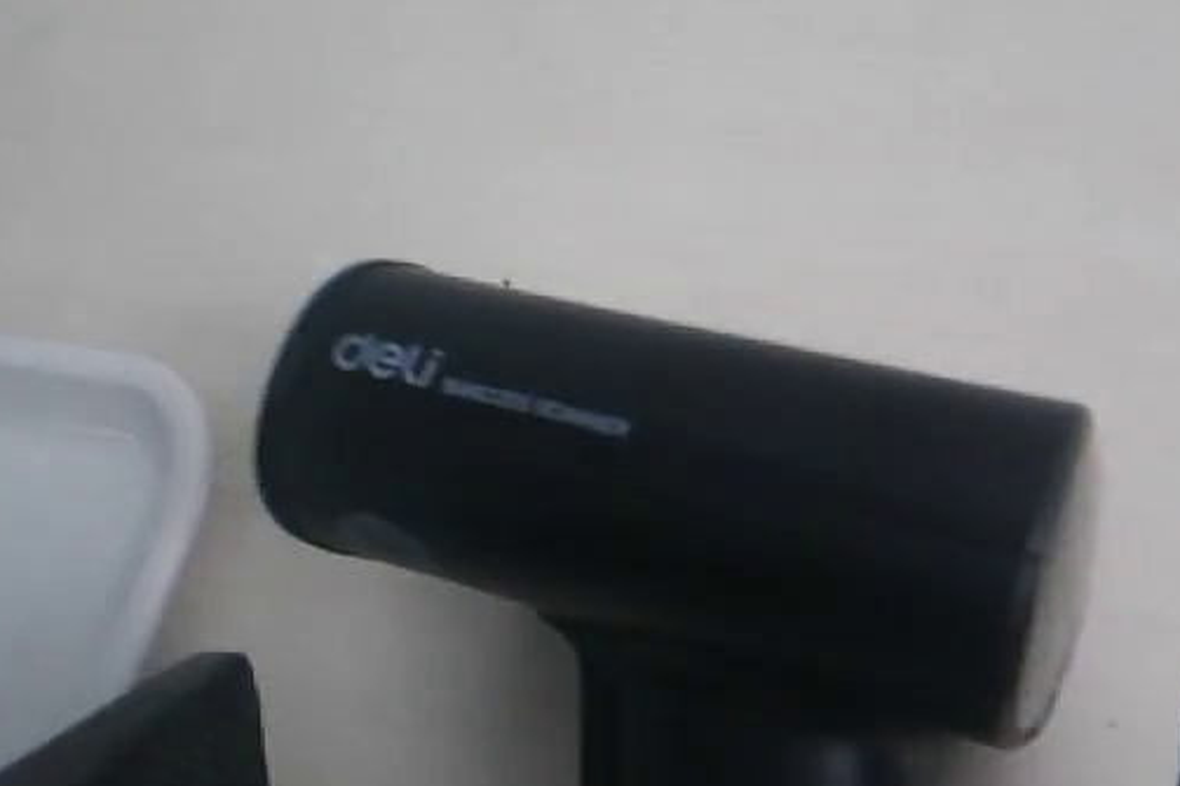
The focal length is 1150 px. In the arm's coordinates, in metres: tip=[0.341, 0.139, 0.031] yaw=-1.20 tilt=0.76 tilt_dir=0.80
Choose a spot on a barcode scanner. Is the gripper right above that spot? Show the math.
Barcode scanner: at (679, 489)
Where the gripper would land: (765, 734)
Gap right in the image ≈ -0.007 m
Gap up in the image ≈ 0.027 m
Image right, in the arm's axes = (cos(yaw), sin(yaw)) = (cos(-1.20), sin(-1.20)) = (0.362, -0.932)
Image up, in the arm's axes = (-sin(yaw), cos(yaw)) = (0.932, 0.362)
Move = gap right * image right + gap up * image up = -0.007 * (0.362, -0.932) + 0.027 * (0.932, 0.362) = (0.023, 0.016) m
Goal = tip + move = (0.341, 0.139) + (0.023, 0.016) = (0.364, 0.155) m
Length of the move = sqrt(0.023^2 + 0.016^2) = 0.028 m
Lined up (within 0.02 m)? 0.028 >= 0.02, so no
